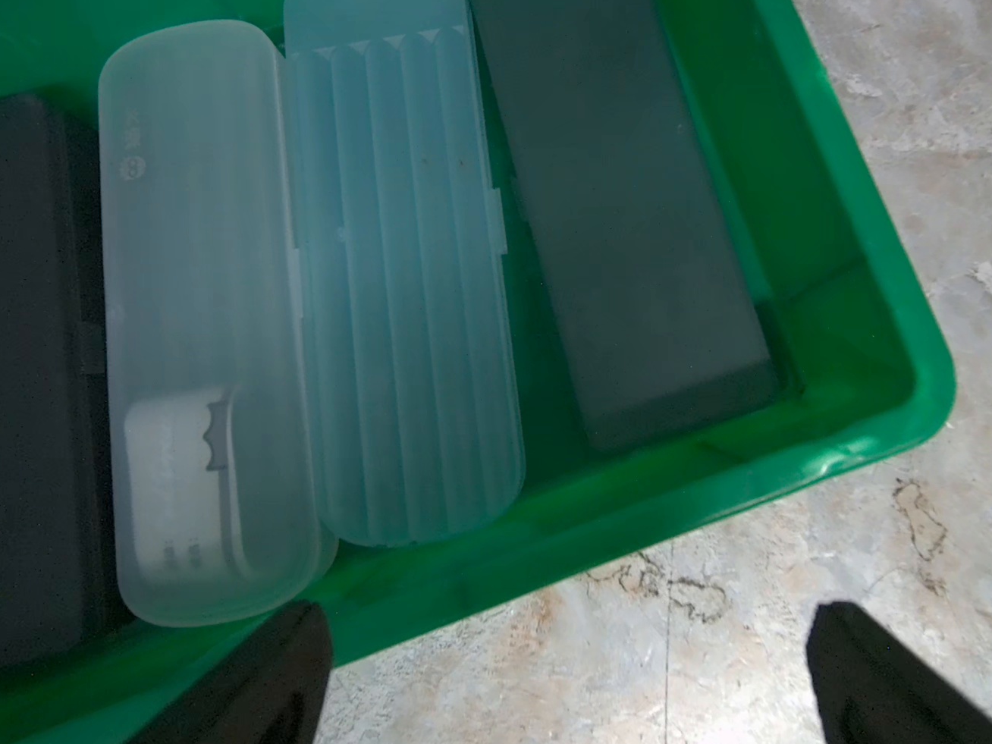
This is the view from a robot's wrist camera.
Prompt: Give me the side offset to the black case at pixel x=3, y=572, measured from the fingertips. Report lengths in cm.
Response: left: 19.4 centimeters

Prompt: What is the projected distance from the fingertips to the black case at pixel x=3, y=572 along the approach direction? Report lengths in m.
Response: 0.058 meters

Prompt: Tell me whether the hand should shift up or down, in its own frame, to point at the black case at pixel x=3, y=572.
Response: down

